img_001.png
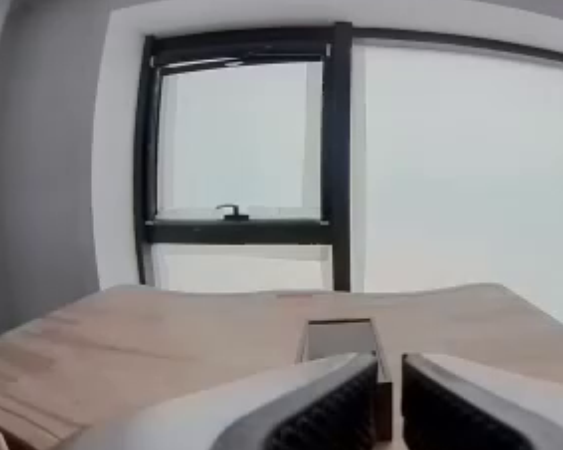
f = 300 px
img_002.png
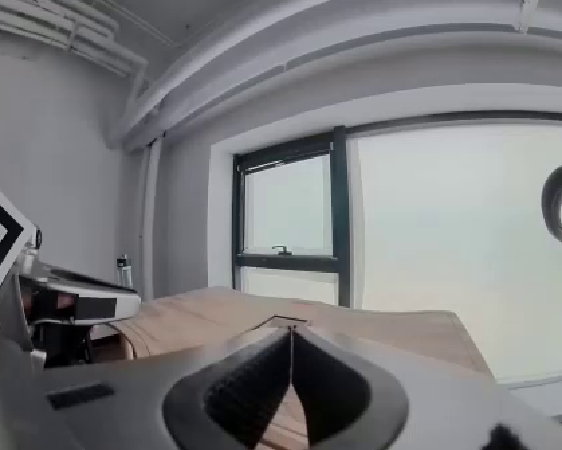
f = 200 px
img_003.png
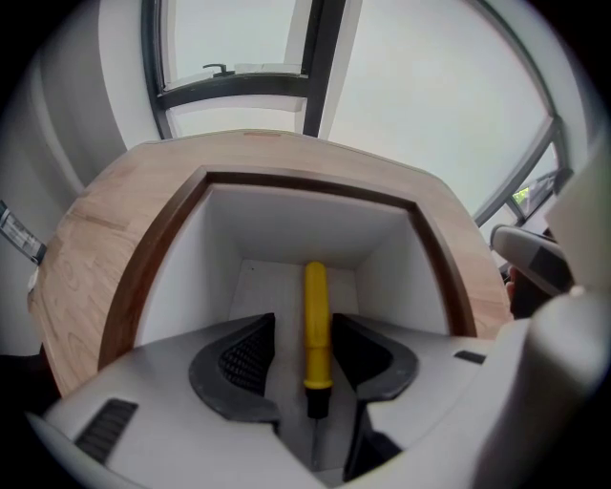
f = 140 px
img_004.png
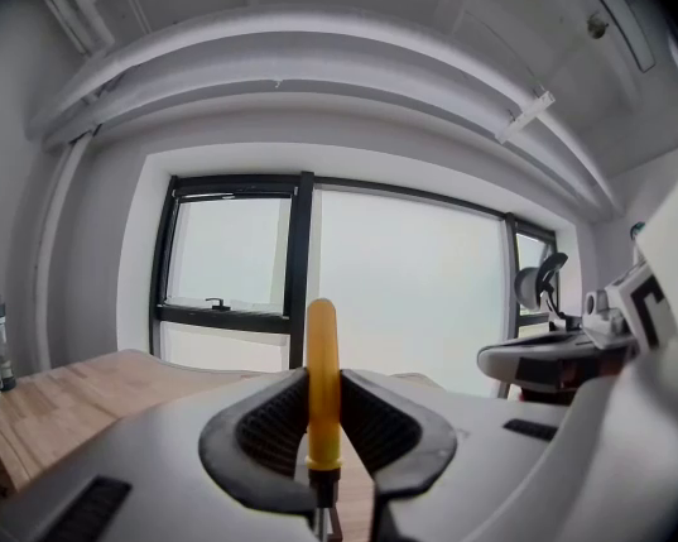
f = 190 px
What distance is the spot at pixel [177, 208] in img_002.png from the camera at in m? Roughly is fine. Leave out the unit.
1.7

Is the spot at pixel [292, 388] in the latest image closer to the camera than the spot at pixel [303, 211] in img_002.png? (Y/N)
Y

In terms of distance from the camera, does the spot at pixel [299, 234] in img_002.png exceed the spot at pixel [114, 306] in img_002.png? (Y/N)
Y

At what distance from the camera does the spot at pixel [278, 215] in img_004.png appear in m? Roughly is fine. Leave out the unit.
1.1

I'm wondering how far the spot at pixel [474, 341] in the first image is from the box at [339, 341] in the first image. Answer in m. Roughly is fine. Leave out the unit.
0.3

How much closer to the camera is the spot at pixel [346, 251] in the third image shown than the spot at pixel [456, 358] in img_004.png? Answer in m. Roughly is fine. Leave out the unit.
1.1

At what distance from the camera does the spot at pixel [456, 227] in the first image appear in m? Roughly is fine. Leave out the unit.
1.2

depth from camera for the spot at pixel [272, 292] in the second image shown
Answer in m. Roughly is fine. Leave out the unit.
1.5

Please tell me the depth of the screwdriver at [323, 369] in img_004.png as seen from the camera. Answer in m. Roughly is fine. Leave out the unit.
0.1

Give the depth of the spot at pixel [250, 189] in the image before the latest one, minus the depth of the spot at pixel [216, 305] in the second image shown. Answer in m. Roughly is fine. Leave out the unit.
-0.9

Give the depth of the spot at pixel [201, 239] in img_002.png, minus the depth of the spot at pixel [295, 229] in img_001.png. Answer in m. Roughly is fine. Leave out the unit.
0.2

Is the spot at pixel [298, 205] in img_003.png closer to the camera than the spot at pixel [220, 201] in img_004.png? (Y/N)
Y

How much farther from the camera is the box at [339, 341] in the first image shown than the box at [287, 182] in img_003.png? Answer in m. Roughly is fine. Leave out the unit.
0.4

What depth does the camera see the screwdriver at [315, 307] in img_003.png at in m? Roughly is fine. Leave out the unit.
0.1

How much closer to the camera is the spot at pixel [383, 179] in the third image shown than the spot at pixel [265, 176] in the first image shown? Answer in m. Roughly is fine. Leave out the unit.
1.1

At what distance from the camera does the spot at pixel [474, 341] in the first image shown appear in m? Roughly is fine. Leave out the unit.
0.5

